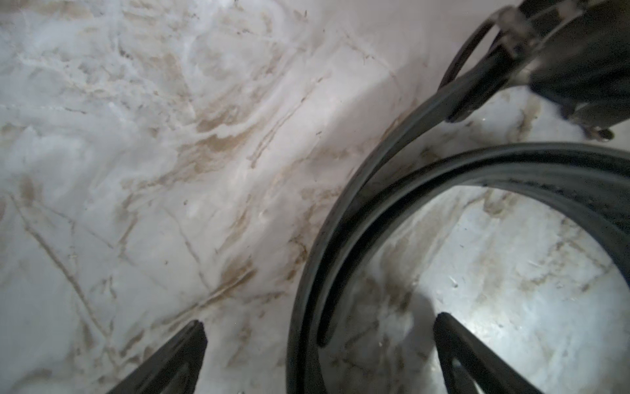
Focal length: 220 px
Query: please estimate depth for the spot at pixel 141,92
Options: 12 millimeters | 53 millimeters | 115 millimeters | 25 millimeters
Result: 115 millimeters
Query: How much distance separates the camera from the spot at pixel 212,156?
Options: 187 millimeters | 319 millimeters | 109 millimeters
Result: 109 millimeters
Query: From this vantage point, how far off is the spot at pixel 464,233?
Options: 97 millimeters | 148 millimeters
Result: 97 millimeters
